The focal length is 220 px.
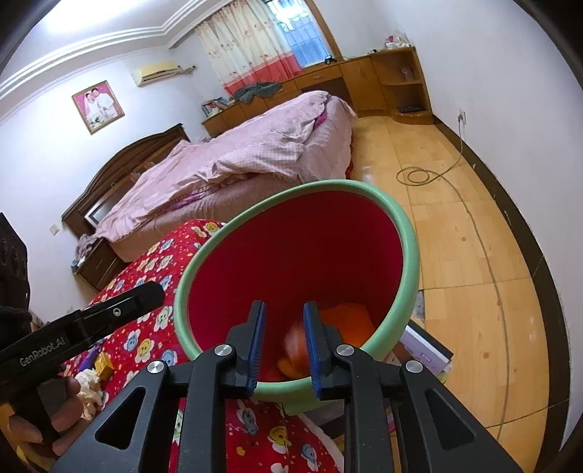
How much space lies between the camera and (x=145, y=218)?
1177 mm

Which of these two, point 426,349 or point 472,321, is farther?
point 472,321

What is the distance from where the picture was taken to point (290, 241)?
0.322 meters

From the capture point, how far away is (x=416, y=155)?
4.301 feet

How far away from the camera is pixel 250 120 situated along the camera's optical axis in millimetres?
2072

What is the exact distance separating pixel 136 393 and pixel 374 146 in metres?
2.006

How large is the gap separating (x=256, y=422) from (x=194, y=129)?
3.718 meters

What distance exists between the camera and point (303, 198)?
0.283 meters

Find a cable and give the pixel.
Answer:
[419,177]

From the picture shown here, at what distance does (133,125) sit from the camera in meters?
2.036

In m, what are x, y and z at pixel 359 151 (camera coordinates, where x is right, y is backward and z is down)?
(0.612, -1.684, -0.814)

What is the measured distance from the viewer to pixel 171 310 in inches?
9.71

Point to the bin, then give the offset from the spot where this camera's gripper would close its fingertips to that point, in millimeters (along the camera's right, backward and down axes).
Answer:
[328,186], offset (49, -128, -111)

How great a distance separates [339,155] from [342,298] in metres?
0.968

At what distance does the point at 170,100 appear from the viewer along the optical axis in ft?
8.194

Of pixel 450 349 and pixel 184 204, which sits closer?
pixel 450 349

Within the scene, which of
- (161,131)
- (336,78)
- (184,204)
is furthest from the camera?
(161,131)

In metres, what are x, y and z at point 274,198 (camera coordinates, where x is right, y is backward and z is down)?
(-0.015, -0.293, -0.067)

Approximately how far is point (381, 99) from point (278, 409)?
2.900 metres
